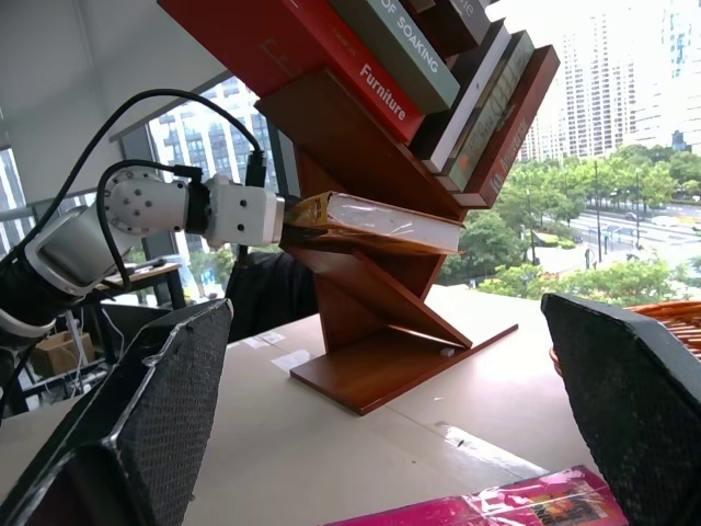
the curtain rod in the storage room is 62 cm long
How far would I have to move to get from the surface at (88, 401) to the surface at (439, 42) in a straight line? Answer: 0.431 m
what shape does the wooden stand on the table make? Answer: it makes a zigzag, with slanted boards going back and forth.
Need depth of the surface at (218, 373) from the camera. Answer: 0.092 m
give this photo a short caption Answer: robot arm at a zigzag bookshelf
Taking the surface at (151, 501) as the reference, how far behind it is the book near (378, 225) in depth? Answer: 0.294 m
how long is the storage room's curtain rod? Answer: 62 cm
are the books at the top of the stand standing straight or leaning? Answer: they're leaning at an angle.
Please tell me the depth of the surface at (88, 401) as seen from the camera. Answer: 0.061 m
